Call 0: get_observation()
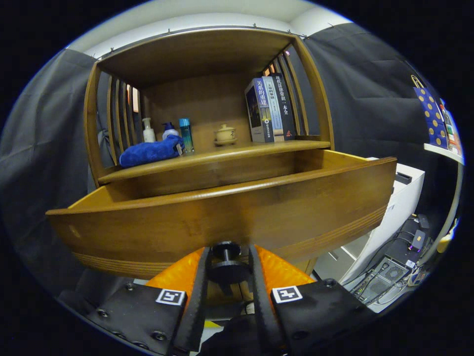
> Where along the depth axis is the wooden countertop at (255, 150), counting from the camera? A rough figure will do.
Close to 32 centimeters.
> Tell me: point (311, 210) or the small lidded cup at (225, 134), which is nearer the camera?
Point (311, 210), by the look of it.
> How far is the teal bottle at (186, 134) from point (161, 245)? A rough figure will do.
approx 53 centimeters
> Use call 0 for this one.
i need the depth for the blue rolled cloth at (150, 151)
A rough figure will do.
Estimated at 39 centimeters.
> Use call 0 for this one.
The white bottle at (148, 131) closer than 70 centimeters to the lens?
yes
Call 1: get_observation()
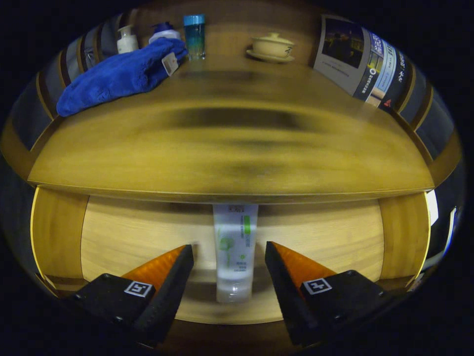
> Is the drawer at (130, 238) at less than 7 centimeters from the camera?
no
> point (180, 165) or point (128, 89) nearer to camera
Point (180, 165).
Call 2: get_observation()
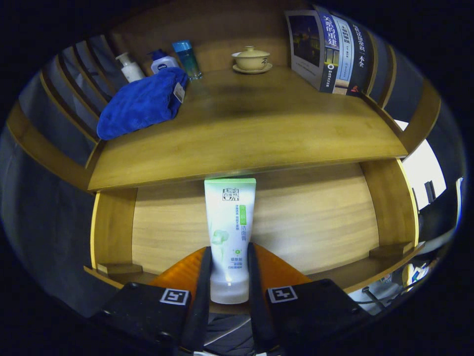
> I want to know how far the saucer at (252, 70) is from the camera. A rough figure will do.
29 centimeters from the camera.
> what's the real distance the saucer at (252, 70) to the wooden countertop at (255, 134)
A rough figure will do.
The distance is about 23 centimeters.
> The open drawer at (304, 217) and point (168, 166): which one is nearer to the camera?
Should be point (168, 166).
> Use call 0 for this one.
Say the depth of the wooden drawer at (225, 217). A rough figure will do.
I'd say 14 centimeters.
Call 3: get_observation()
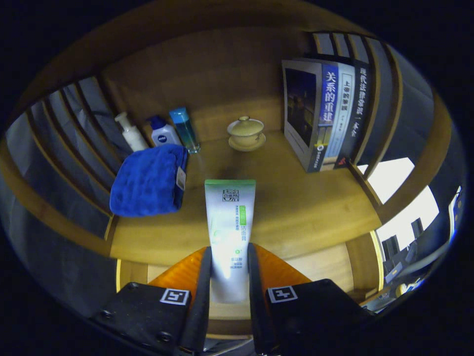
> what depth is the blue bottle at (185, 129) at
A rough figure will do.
37 centimeters or so.
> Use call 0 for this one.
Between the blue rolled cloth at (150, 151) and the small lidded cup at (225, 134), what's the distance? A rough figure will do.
My estimate is 28 centimeters.
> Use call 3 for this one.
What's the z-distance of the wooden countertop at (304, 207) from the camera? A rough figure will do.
Somewhere near 27 centimeters.
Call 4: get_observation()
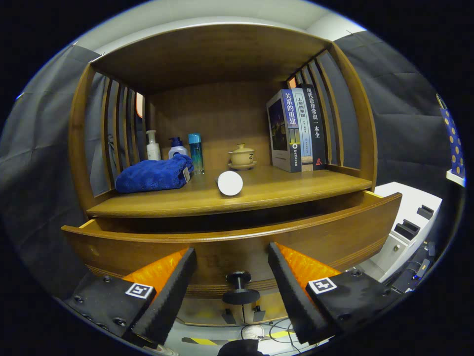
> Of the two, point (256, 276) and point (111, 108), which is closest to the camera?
It's point (256, 276).
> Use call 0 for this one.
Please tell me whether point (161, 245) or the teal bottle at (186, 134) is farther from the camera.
The farther one is the teal bottle at (186, 134).
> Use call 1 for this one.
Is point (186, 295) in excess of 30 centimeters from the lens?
no
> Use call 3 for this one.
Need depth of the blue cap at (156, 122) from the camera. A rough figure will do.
Maybe 35 centimeters.
